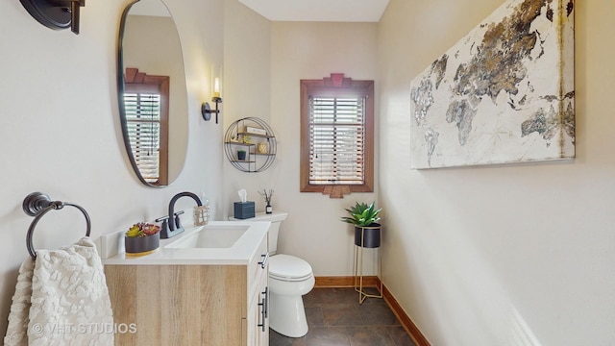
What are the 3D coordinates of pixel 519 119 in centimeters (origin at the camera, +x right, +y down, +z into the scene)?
(78, -20, 95)

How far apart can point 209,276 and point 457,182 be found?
1283mm

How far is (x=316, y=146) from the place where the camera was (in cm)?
273

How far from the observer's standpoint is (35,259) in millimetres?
681

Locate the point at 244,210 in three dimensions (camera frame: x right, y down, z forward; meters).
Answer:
(-0.55, 0.33, 2.27)

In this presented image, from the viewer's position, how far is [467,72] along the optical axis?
126 centimetres

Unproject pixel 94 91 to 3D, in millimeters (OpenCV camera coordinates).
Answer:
(-795, -303, 962)

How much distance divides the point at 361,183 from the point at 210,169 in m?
1.51

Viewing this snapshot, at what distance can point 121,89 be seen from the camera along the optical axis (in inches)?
42.8

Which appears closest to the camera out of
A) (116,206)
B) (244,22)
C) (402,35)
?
(116,206)

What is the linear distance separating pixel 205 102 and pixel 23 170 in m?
1.37

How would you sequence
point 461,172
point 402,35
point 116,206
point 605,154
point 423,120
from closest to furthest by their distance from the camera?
1. point 605,154
2. point 116,206
3. point 461,172
4. point 423,120
5. point 402,35

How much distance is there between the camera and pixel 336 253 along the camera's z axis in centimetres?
271

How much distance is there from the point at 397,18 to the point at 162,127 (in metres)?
2.07

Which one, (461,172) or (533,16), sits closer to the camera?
(533,16)

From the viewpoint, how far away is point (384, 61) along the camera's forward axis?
8.25 ft

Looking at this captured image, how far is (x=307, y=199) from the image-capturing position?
106 inches

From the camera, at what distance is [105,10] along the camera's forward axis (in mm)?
1031

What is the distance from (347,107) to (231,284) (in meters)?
2.22

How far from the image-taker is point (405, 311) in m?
2.04

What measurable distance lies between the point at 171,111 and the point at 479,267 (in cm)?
179

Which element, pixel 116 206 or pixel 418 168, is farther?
pixel 418 168

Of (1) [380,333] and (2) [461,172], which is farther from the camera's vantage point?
(1) [380,333]
